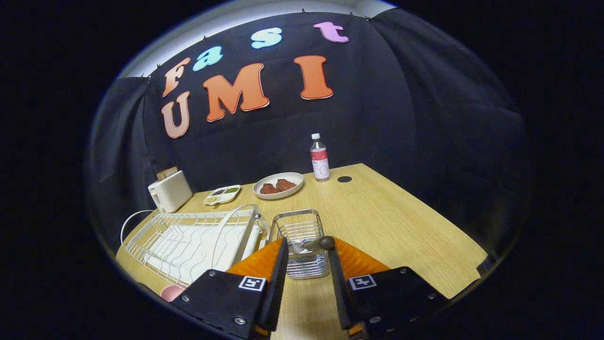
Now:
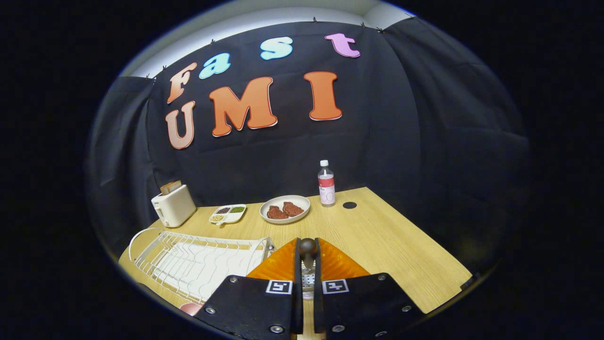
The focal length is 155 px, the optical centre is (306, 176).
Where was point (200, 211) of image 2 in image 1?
[196, 196]
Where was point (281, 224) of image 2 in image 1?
[274, 199]
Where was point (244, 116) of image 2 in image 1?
[236, 100]
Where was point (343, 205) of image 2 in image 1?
[338, 179]
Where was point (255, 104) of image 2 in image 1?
[247, 88]
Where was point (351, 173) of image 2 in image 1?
[345, 148]
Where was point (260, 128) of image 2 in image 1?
[252, 109]
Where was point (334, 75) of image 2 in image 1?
[323, 58]
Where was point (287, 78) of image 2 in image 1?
[277, 63]
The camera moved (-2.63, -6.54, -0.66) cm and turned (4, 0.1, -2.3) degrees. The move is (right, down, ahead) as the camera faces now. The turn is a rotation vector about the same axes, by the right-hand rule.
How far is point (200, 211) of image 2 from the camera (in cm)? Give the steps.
Match in image 1: (196, 196)
Lens distortion: too large to triangulate
Depth: about 62.0 cm
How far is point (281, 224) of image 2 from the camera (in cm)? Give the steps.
Match in image 1: (274, 199)
Lens distortion: too large to triangulate
Depth: about 48.5 cm
